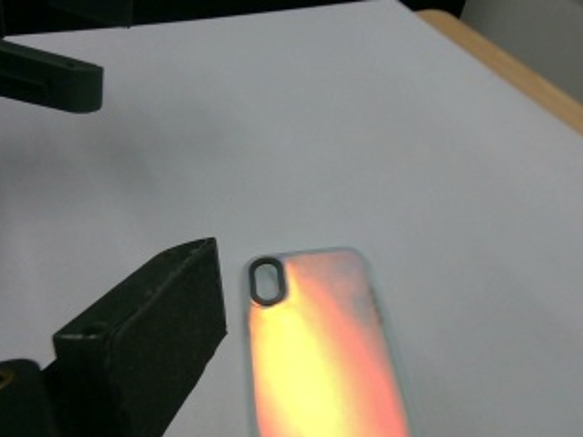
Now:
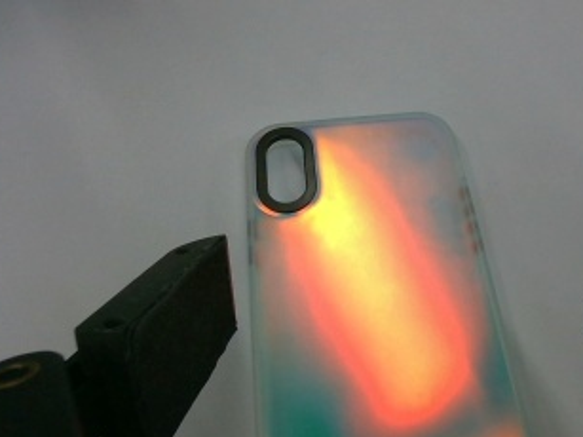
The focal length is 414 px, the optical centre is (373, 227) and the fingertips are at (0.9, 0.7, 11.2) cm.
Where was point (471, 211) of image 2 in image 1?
[376, 301]
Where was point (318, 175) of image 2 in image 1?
[286, 284]
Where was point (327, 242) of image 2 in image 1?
[292, 321]
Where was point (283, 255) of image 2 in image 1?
[265, 330]
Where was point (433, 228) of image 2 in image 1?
[354, 312]
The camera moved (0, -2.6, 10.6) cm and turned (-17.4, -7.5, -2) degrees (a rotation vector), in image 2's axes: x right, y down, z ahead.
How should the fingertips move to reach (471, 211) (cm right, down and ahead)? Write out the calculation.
Match in image 1: (376, 301)
Lens distortion: small
Without the rotation = (376, 301) rotated by (17.4, 7.5, 2) degrees = (430, 175)
Parallax in x = 430 - 471 = -41 px
Pixels from centre = 430 - 373 = 57 px
Depth = (focal length × move right - pixels from centre × move ahead) / parallax = (414 × 0 - 57 × 10.6) / (-41) = (0 - 604.2) / (-41) = -604.2 / (-41) = 14.7 cm
Right of the camera = (x - centre x) × depth / focal length = (471 - 373) × 14.7 / 414 = 3.5 cm
Down from the camera = (y - centre y) × depth / focal length = (211 - 227) × 14.7 / 414 = -0.6 cm
Offset = (right, down, depth) - fingertips = (3.5, -0.6, 14.7) - (0.9, 0.7, 11.2) = (2.6, -1.3, 3.5) cm
Is that point where the fingertips would close? no
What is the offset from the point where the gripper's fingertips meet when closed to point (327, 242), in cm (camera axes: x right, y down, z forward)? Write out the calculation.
Match in image 1: (292, 321)
Lens distortion: small
Without the rotation = (292, 321) rotated by (17.4, 7.5, 2) degrees = (348, 191)
Parallax in y = 191 - 242 = -51 px
Pixels from centre = 191 - 227 = -36 px
Depth = (focal length × move down - pixels from centre × move ahead) / parallax = (414 × (-2.6) - (-36) × 10.6) / (-51) = (-1076.4 - (-381.6)) / (-51) = -694.8 / (-51) = 13.6 cm
Right of the camera = (x - centre x) × depth / focal length = (327 - 373) × 13.6 / 414 = -1.5 cm
Down from the camera = (y - centre y) × depth / focal length = (242 - 227) × 13.6 / 414 = 0.5 cm
Offset = (right, down, depth) - fingertips = (-1.5, 0.5, 13.6) - (0.9, 0.7, 11.2) = (-2.4, -0.2, 2.4) cm
Is that point where the fingertips would close? no
